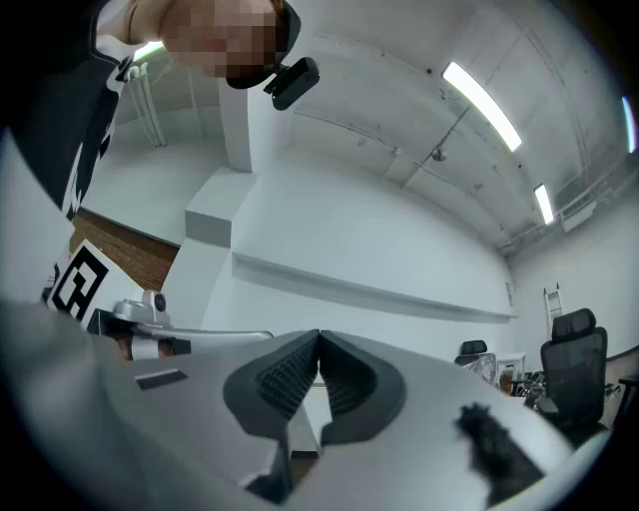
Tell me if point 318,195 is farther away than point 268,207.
Yes.

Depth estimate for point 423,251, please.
1.46 m.

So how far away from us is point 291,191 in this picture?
1.33 m.

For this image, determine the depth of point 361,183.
1.66 m.

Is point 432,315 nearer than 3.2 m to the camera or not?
Yes.

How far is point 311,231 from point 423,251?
1.24 m.

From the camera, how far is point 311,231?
1.19 m.

